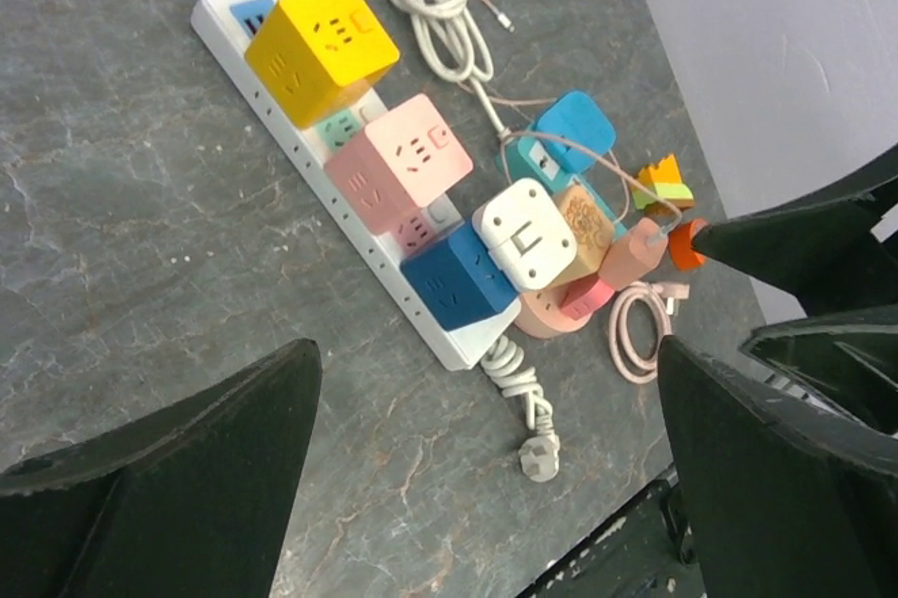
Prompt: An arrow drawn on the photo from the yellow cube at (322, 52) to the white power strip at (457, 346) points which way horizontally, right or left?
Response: right

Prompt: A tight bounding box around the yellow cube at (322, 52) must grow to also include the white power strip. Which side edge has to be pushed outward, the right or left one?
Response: right

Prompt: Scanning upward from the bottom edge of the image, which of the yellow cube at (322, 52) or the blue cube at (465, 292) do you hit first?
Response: the blue cube

